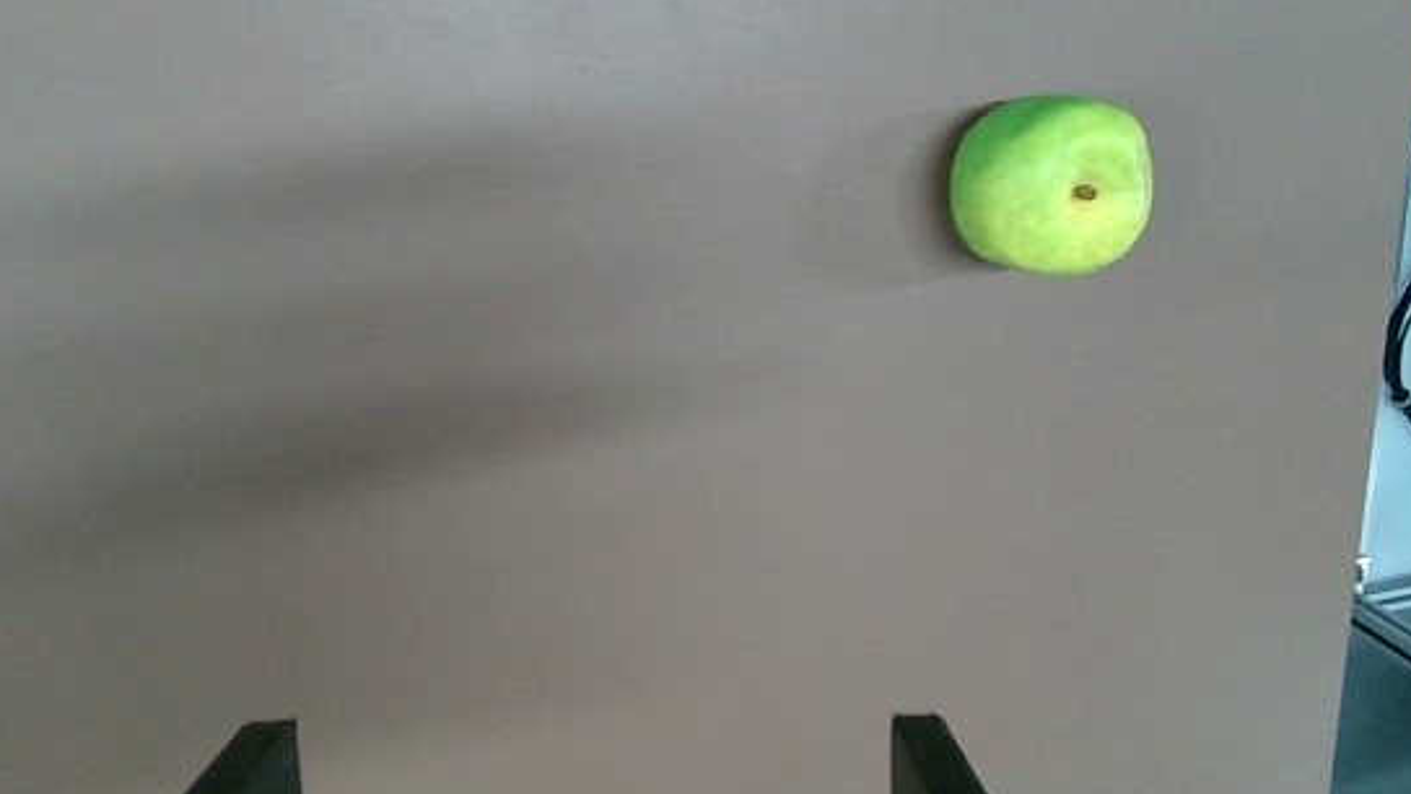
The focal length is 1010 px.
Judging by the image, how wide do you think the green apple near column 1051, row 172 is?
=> ~0.082 m.
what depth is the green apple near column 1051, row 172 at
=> ~0.412 m.
